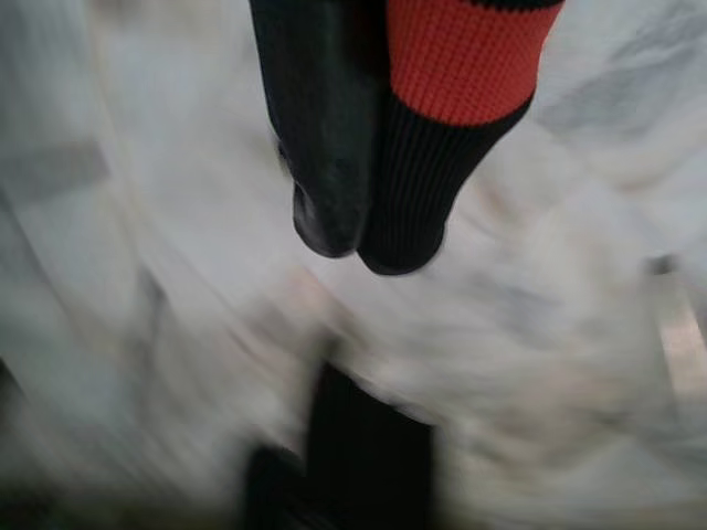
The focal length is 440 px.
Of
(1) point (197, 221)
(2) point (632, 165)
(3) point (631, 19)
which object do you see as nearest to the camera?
(3) point (631, 19)

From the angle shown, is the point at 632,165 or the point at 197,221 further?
the point at 197,221

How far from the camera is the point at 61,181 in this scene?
89.9 cm

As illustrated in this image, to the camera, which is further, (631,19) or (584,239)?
(584,239)

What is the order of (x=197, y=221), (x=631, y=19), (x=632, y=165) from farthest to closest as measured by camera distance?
(x=197, y=221) → (x=632, y=165) → (x=631, y=19)

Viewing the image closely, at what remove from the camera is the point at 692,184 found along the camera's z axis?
0.79 meters

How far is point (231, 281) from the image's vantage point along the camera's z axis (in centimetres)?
96.7

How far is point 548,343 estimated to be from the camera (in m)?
0.95

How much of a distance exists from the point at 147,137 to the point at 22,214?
14.34 inches

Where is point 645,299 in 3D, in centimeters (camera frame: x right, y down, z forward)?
(59.3, 6.1, 87.3)

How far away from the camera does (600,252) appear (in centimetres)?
84.5

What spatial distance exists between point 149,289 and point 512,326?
2.699ft

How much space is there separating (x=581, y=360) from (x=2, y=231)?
1.33 meters

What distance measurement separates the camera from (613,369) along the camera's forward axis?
960 mm

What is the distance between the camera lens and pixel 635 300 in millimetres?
877

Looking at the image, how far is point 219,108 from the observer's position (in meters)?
0.81

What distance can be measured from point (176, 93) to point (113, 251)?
0.39 m

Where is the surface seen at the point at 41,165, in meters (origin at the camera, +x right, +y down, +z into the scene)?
(-0.640, -0.215, 0.886)

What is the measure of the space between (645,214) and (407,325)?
51.3 centimetres

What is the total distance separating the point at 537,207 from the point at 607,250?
16.9cm

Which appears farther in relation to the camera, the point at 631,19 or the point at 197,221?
the point at 197,221

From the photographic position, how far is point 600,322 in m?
0.91

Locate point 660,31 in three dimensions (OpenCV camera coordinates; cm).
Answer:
(46.0, -35.7, 64.6)
